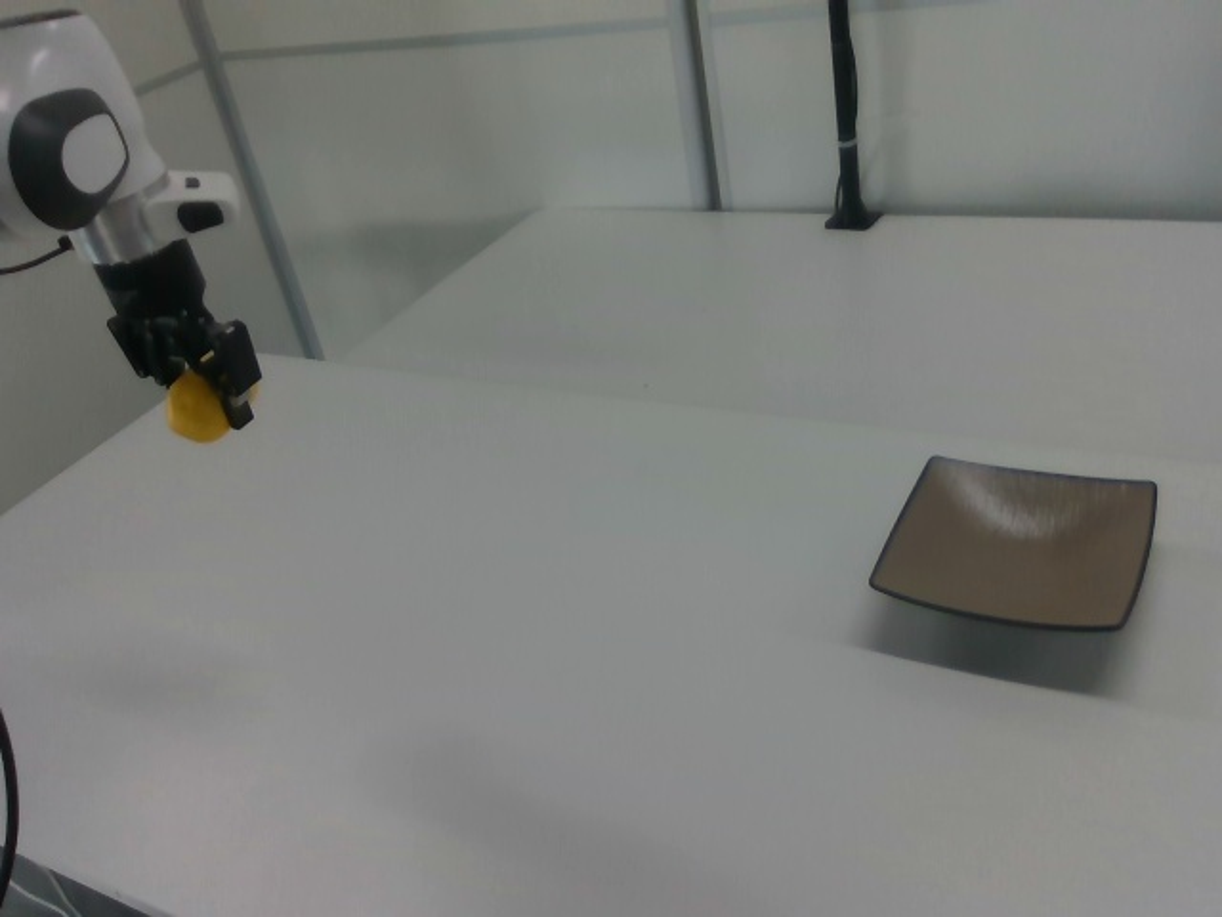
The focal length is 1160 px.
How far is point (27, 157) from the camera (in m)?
0.76
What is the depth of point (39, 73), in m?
0.79
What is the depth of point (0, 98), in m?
0.77
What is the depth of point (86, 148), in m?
0.79
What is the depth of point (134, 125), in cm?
86.5
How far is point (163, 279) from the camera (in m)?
0.92
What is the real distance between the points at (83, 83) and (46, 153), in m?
0.08
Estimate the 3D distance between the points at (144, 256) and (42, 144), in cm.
15.7
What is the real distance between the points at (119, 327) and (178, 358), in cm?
6.2
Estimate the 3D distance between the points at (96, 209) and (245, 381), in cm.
20.3
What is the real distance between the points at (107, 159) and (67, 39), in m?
0.09
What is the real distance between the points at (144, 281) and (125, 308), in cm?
3.3
